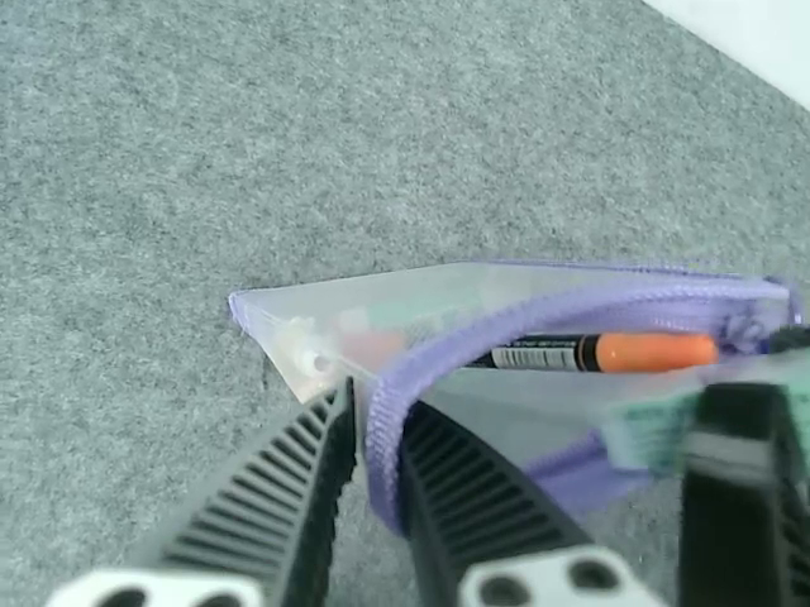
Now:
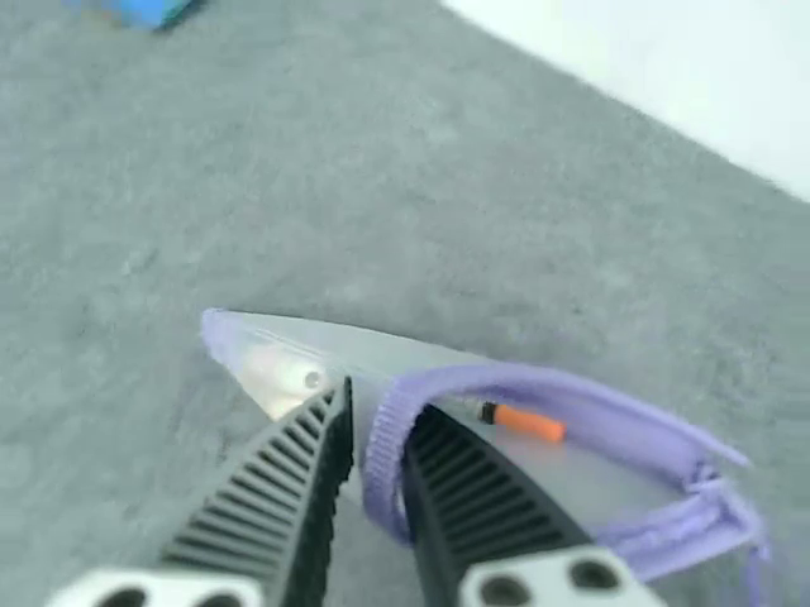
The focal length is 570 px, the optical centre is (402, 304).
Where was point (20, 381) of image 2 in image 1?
[87, 258]
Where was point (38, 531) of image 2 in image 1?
[99, 402]
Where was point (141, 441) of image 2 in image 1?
[199, 330]
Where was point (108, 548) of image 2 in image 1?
[164, 425]
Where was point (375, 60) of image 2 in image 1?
out of view
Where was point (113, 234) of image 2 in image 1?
[180, 121]
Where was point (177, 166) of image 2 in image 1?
[247, 56]
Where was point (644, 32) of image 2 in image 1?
out of view
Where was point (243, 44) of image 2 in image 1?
out of view
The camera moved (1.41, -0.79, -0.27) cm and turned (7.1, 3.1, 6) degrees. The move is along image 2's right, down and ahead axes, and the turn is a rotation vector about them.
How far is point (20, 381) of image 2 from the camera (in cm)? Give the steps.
Match in image 1: (87, 258)
Lens distortion: small
Corrected for the turn = (87, 258) rotated by (-7.1, -3.1, -6) degrees = (46, 364)
Disparity in x = 46 - 20 = 26 px
Pixels from centre = 46 - 402 = -356 px
Depth = (focal length * move right - pixels from centre * move ahead) / disparity = (570 * 1.41 - (-356) * (-0.27)) / 26 = (803.7 - 96.12) / 26 = 707.58 / 26 = 27.2 cm
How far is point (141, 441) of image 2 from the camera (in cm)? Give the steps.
Match in image 1: (199, 330)
Lens distortion: small
Corrected for the turn = (199, 330) rotated by (-7.1, -3.1, -6) degrees = (168, 426)
Disparity in x = 168 - 141 = 27 px
Pixels from centre = 168 - 402 = -234 px
Depth = (focal length * move right - pixels from centre * move ahead) / disparity = (570 * 1.41 - (-234) * (-0.27)) / 27 = (803.7 - 63.18) / 27 = 740.52 / 27 = 27.4 cm
